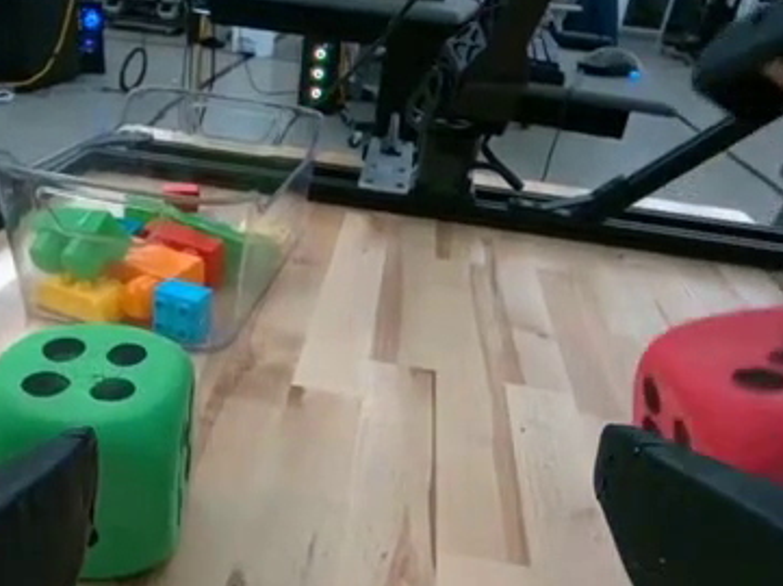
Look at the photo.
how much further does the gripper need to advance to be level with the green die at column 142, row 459 13.0 centimeters from the fingertips.
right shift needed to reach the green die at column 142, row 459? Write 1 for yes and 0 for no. 0
